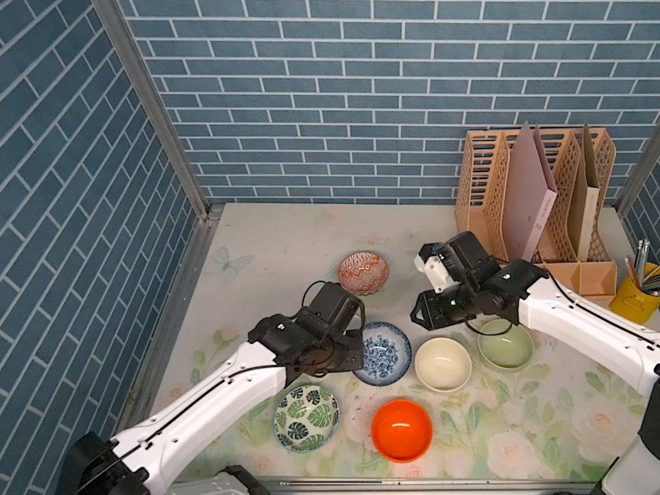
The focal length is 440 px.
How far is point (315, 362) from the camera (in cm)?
58.6
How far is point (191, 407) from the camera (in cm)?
46.3
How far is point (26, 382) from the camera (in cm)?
66.7
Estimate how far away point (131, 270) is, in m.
0.939
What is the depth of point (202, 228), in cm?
124.0
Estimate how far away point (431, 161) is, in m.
1.141
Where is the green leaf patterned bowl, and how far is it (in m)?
(306, 416), 0.860 m
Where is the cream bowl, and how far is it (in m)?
(443, 365), 0.925 m
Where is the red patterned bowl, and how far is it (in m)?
(363, 273), 1.078 m
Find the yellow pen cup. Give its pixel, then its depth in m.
(633, 303), 0.951 m
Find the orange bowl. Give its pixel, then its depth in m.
(402, 430), 0.826 m
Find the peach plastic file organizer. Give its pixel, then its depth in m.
(479, 207), 1.200 m
